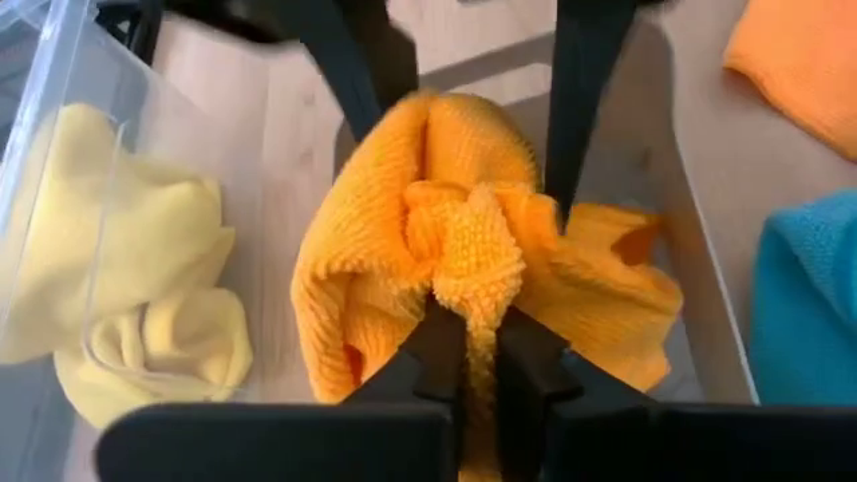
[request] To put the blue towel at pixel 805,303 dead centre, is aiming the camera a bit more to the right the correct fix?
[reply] yes
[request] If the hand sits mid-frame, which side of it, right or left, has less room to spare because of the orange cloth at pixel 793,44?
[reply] right
